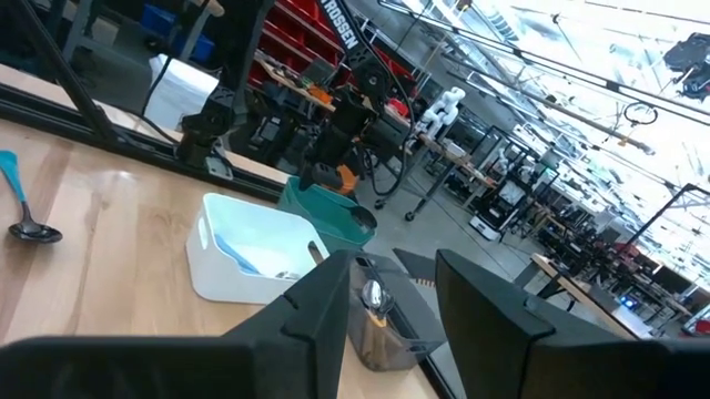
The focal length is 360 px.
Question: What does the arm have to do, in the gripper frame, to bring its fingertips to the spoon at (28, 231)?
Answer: 35.9 cm to the left, 10.6 cm down, 24.3 cm forward

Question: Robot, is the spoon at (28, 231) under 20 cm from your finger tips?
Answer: nope

